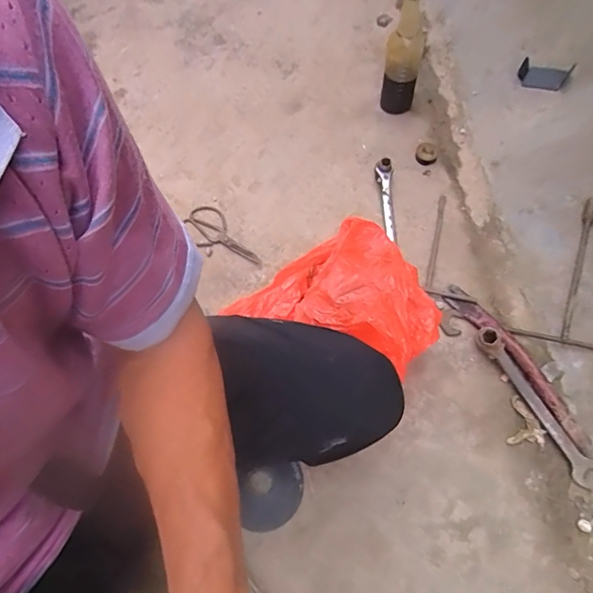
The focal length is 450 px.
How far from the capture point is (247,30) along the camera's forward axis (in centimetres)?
126.9

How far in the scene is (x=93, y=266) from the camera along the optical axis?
25.4cm

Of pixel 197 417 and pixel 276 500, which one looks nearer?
pixel 197 417

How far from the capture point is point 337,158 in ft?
3.464

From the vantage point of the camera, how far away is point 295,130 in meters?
1.082

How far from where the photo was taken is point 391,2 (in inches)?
52.07

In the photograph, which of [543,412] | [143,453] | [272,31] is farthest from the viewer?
[272,31]

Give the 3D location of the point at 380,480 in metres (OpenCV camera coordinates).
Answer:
(0.132, 0.292, 0.707)

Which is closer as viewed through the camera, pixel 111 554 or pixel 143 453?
pixel 143 453

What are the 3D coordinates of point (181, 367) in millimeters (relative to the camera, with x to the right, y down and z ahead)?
(-92, 57, 353)

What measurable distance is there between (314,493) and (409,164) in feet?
2.388

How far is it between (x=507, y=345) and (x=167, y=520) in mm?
662

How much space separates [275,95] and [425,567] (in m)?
1.069

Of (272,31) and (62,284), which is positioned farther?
(272,31)

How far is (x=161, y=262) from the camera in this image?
0.309 metres

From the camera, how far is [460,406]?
763 millimetres

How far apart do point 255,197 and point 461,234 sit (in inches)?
17.72

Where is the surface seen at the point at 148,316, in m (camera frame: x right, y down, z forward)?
(-0.110, 0.015, 0.329)

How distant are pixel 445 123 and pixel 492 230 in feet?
1.068

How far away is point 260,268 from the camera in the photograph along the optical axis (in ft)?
2.924

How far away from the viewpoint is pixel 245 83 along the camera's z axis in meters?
1.174

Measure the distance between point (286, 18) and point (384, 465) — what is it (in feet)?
4.229

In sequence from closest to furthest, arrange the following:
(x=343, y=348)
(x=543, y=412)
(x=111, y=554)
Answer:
(x=111, y=554) → (x=343, y=348) → (x=543, y=412)
